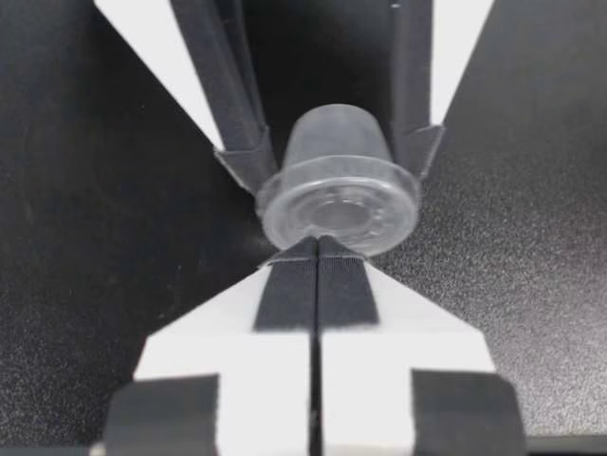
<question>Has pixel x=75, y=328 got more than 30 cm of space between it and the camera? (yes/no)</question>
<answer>no</answer>
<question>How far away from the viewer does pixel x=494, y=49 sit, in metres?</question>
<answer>0.212 m</answer>
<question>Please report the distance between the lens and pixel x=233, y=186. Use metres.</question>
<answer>0.186 m</answer>
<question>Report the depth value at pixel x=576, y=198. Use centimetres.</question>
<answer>20.6 cm</answer>
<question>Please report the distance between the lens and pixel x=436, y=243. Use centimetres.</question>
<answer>19.4 cm</answer>
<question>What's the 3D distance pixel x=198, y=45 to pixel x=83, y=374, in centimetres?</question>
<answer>10.1 cm</answer>
